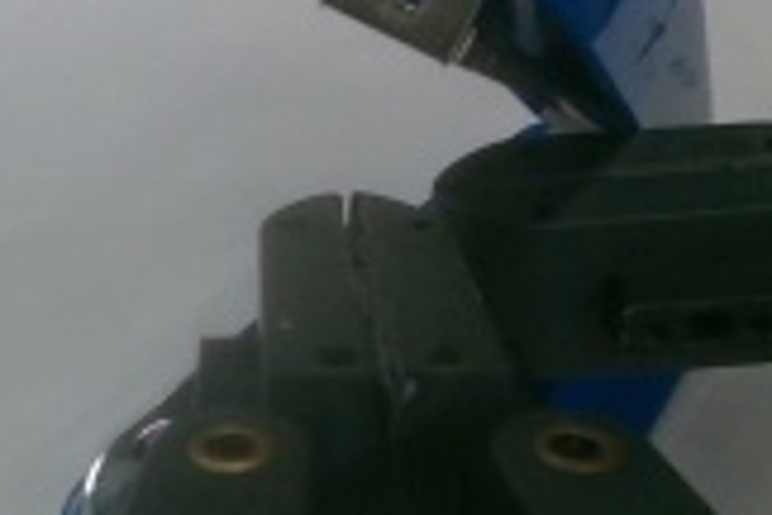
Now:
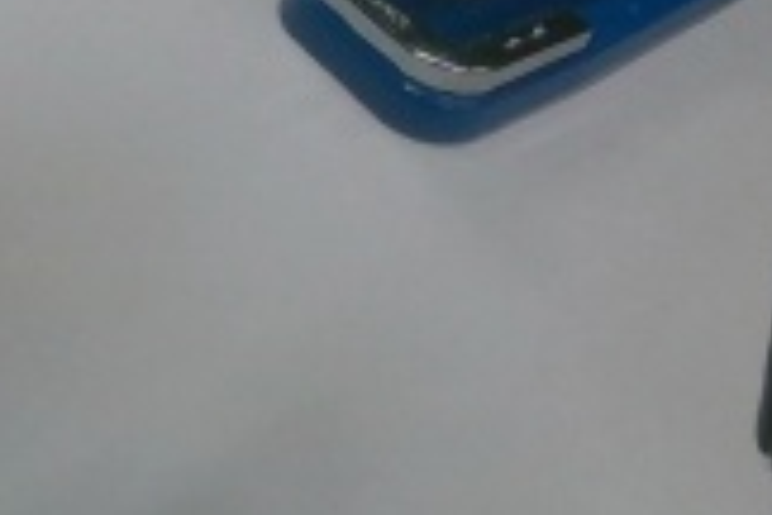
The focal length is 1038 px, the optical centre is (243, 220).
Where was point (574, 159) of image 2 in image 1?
out of view
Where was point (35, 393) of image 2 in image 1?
out of view
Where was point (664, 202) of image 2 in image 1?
out of view
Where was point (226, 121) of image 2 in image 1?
out of view
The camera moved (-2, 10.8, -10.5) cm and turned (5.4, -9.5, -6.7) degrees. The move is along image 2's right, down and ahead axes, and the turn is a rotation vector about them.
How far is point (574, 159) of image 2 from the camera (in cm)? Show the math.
Same point in image 1: out of view, so can't triangulate
Estimated depth: about 22.5 cm
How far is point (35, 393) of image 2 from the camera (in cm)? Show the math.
Same point in image 1: out of view, so can't triangulate
Estimated depth: about 16.4 cm
